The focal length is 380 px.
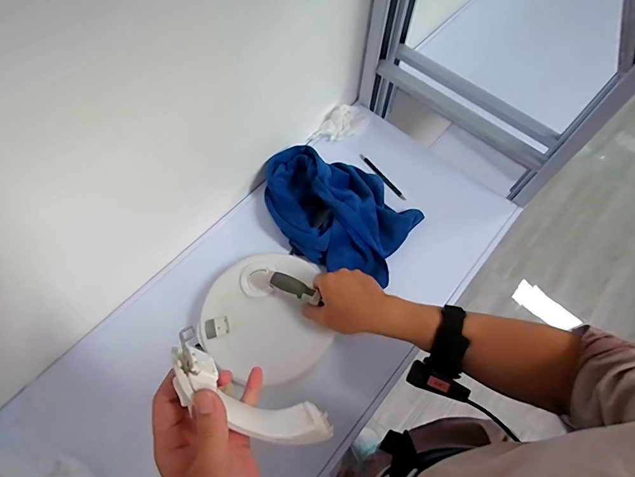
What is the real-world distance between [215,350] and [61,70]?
20.50 inches

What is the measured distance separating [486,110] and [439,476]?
2.033 feet

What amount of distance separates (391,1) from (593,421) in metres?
0.666

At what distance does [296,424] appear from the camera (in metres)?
0.373

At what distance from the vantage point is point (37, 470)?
0.417 m

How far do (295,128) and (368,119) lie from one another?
15.7cm

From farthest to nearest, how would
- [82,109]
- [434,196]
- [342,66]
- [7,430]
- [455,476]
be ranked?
[434,196] → [342,66] → [82,109] → [7,430] → [455,476]

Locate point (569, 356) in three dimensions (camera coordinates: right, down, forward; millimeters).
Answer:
(254, 118, 387)

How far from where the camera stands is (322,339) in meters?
0.575

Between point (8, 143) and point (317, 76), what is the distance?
529 mm

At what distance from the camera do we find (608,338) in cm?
38.5

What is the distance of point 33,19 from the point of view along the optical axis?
0.588 m

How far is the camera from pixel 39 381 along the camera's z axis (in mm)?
575

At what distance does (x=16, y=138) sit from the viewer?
2.010 feet

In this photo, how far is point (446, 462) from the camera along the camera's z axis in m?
0.357

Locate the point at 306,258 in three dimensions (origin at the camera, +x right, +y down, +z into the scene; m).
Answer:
(-0.019, 0.034, 0.662)

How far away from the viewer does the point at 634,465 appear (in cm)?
23.1

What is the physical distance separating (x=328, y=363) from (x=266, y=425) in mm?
226

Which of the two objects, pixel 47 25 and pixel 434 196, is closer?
pixel 47 25

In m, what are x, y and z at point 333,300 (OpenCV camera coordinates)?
(0.022, 0.083, 0.518)

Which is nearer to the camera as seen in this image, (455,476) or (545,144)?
(455,476)

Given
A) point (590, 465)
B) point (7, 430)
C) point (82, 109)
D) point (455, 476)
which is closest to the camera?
point (590, 465)

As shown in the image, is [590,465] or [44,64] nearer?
[590,465]
